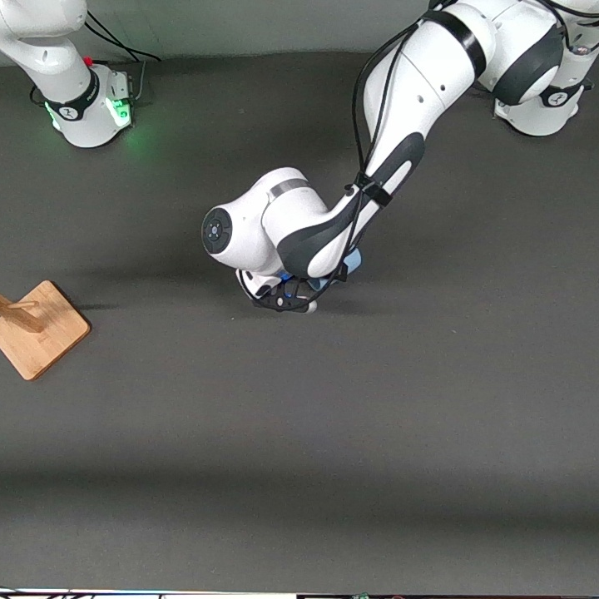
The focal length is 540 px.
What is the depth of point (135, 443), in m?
1.026
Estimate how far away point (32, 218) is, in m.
1.209
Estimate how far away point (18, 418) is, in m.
1.048
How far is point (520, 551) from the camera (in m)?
0.935
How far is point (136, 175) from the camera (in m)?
1.236
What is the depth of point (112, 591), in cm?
94.3
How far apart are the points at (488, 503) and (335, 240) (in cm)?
57.3
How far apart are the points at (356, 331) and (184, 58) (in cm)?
81.7
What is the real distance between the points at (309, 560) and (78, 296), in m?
0.691
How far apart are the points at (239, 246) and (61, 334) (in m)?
0.522
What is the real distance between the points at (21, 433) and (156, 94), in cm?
82.3
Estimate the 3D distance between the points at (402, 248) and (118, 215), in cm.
62.5
